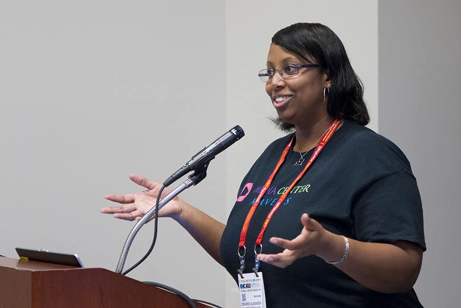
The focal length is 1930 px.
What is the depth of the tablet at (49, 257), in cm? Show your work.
Opposite edges: (16, 252), (80, 261)
Real size parallel to the image plane ~ 12.9 cm
Size in pixels = sqrt((80 - 16)**2 + (261 - 252)**2) = 65 px
Depth = focal length * real size / size in pixels = 1930 * 12.9 / 65 = 383.0 cm
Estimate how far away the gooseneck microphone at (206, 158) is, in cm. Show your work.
Opposite edges: (165, 186), (242, 128)
Real size parallel to the image plane ~ 19.8 cm
Size in pixels = sqrt((242 - 165)**2 + (186 - 128)**2) = 96 px
Depth = focal length * real size / size in pixels = 1930 * 19.8 / 96 = 398.1 cm
